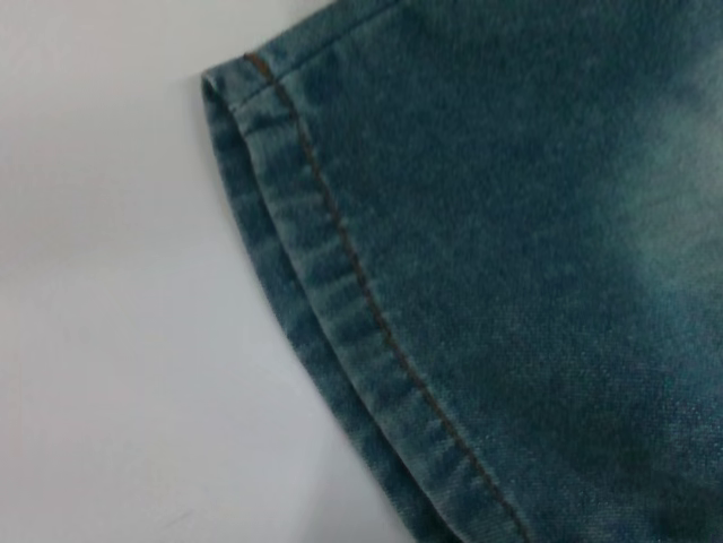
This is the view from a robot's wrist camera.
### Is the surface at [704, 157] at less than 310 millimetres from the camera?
yes

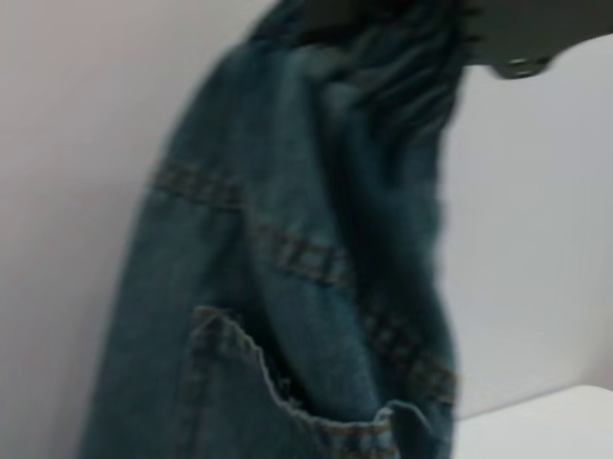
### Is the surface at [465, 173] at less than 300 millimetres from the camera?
no

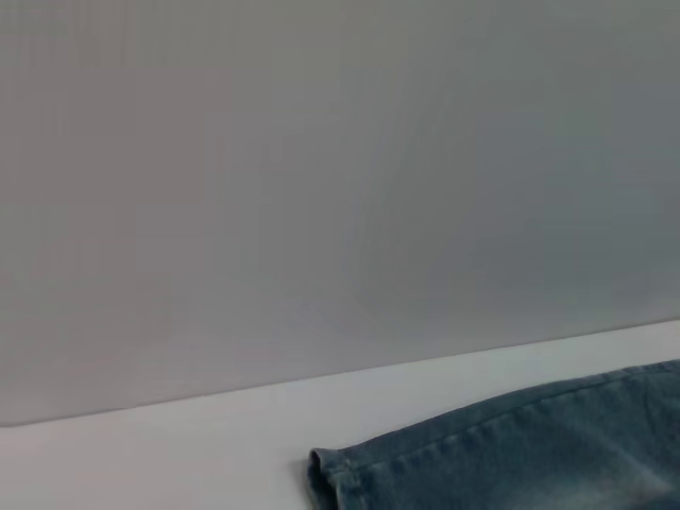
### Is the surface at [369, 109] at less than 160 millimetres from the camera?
no

